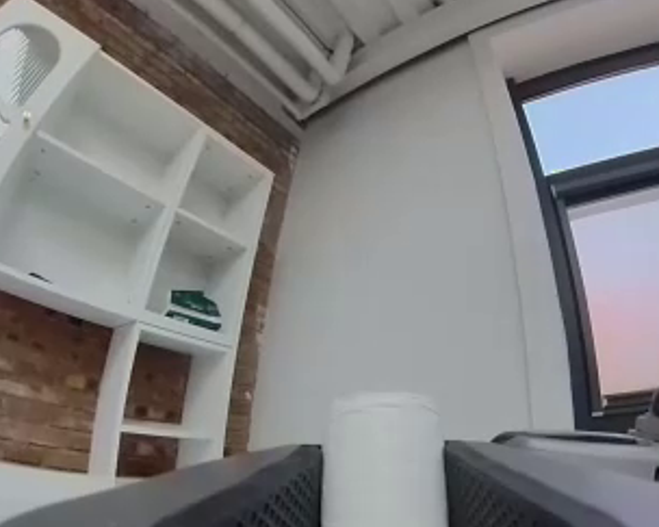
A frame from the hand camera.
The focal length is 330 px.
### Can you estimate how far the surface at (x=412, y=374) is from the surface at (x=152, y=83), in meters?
1.593 meters

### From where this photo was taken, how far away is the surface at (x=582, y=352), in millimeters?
802 millimeters

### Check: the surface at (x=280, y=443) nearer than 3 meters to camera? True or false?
true

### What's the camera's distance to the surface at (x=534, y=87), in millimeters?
1391 millimeters

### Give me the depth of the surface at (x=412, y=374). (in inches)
36.2 inches

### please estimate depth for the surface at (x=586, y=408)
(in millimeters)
722 millimeters

